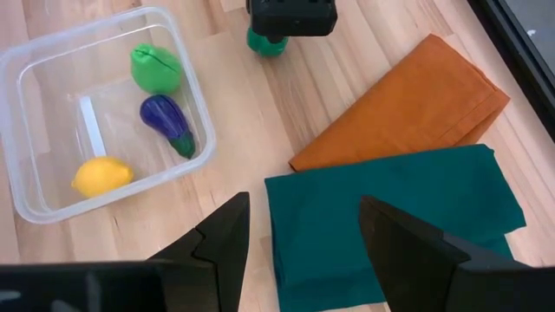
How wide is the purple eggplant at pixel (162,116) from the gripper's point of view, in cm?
2.8 centimetres
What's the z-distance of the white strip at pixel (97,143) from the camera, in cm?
30.4 centimetres
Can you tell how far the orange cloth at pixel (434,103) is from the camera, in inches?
12.2 inches
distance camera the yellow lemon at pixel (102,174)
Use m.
0.256 metres
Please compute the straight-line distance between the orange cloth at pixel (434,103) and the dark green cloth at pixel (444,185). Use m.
0.092 metres
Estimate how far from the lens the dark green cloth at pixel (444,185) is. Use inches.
11.0 inches
